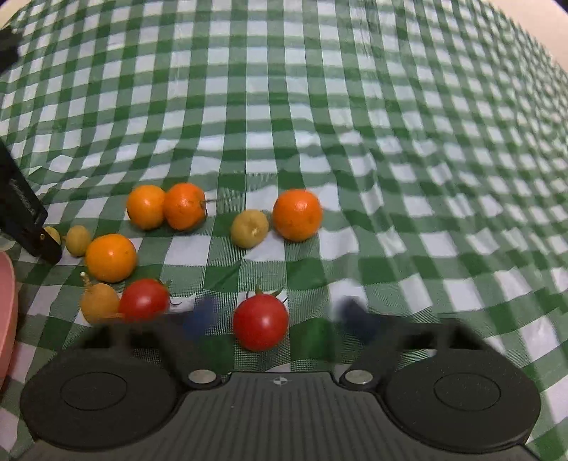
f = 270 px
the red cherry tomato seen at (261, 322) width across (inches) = 1.1
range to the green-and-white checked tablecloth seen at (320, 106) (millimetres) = 345
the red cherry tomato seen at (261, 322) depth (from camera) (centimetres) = 12.3
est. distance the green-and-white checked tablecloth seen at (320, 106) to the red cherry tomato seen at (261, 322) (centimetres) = 32.5
